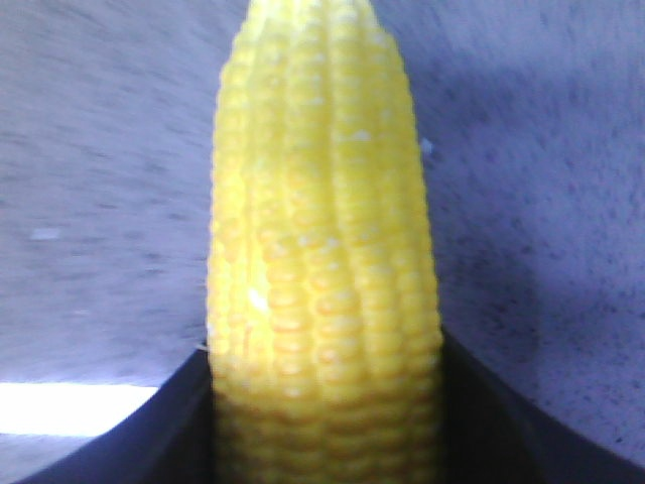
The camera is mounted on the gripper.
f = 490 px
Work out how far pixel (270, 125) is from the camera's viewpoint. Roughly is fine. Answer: 9 centimetres
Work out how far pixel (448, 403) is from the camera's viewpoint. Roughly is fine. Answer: 9 centimetres
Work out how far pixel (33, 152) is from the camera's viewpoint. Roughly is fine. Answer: 18 centimetres
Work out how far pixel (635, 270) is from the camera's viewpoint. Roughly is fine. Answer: 18 centimetres
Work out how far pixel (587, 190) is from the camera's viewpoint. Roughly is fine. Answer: 19 centimetres
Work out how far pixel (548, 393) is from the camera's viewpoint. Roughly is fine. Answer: 18 centimetres
